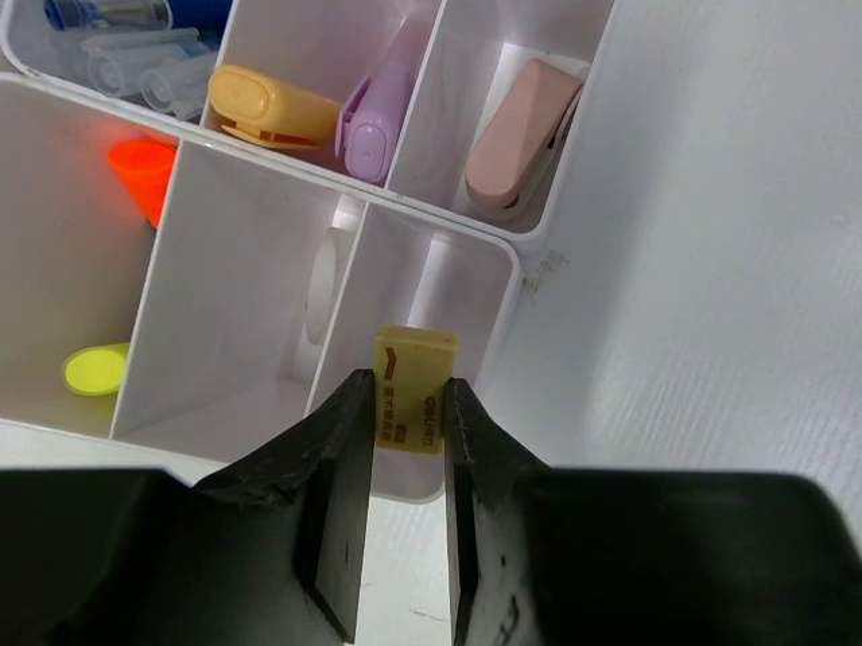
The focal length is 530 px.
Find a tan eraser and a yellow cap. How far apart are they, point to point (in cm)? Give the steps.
Tan eraser: pixel (410, 390), depth ≈ 13.7 cm
Yellow cap: pixel (94, 369), depth ≈ 16.6 cm
Difference across the image ≈ 10.1 cm
Depth difference = 16.6 − 13.7 = 2.9 cm
Straight-line distance = √(difference across the image² + depth difference²) = √(10.1² + 2.9²) = 10.5 cm
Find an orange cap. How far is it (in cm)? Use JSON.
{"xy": [143, 168], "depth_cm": 17.6}
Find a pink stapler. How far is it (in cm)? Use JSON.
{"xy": [524, 135], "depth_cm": 20.1}
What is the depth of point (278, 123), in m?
0.144
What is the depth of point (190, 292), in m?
0.169
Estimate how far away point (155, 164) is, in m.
0.176
